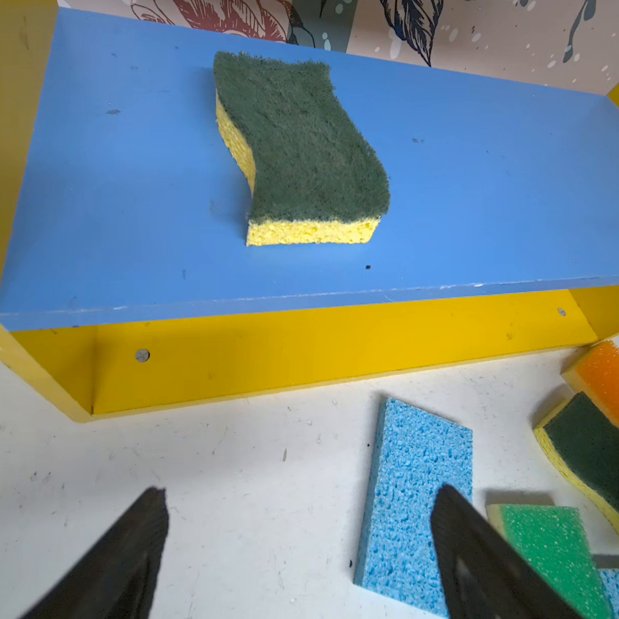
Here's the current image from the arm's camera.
[request] Which way along the image's horizontal axis does the blue board seen at column 538, row 196 need to go to meet the blue sponge seen at column 421, row 458? Select left or right.
1: right 2: left
[reply] 2
[request] Relative to where the orange sponge seen at column 603, row 375 is in the frame, is the blue board seen at column 538, row 196 up or down?
1: up 2: down
[reply] 1
[request] Using the orange sponge seen at column 603, row 375 as the anchor, say whether the blue sponge seen at column 421, row 458 is right or left of it in the image.
1: left 2: right
[reply] 1
[request] If we drive the gripper forward 43 cm, do the fingertips stop short of the point where they'd be even with the blue board seen at column 538, row 196?
1: Yes 2: No
[reply] 2
[request] To reach where the orange sponge seen at column 603, row 375 sits, must the blue board seen at column 538, row 196 move closer to the camera or farther from the camera?
1: closer 2: farther
[reply] 2
[request] Image question: is the blue sponge seen at column 421, row 458 up or down from the blue board seen at column 538, row 196?
1: up 2: down
[reply] 2
